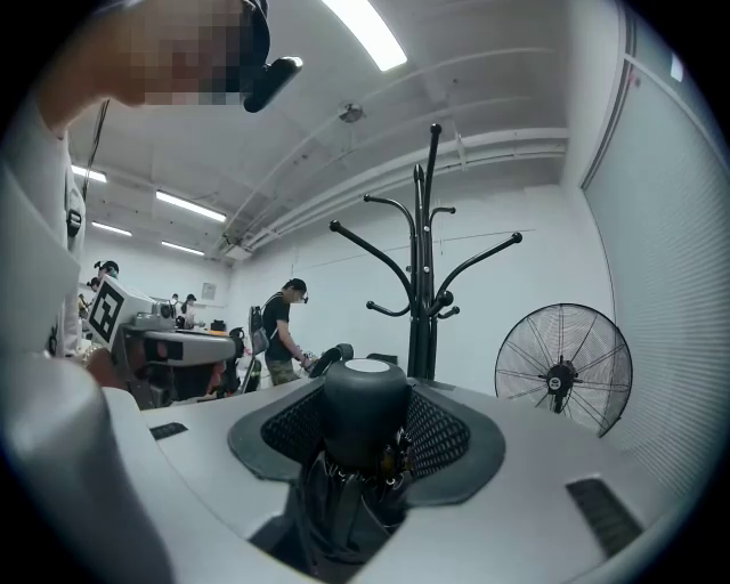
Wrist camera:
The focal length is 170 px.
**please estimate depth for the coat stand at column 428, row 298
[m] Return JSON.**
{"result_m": 0.32}

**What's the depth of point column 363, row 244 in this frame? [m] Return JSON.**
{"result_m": 0.31}

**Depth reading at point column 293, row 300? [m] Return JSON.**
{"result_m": 1.52}

